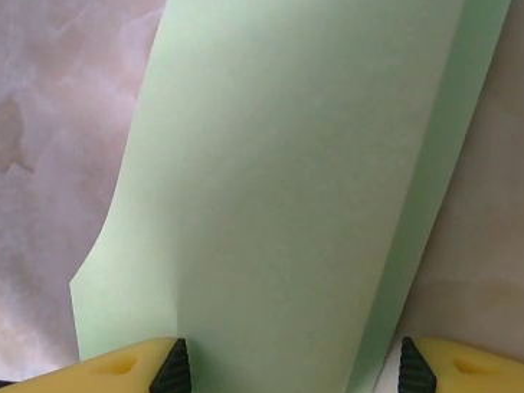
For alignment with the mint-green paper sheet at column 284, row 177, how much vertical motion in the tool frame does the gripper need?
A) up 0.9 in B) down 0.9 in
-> A
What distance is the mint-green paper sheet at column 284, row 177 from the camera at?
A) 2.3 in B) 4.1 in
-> B
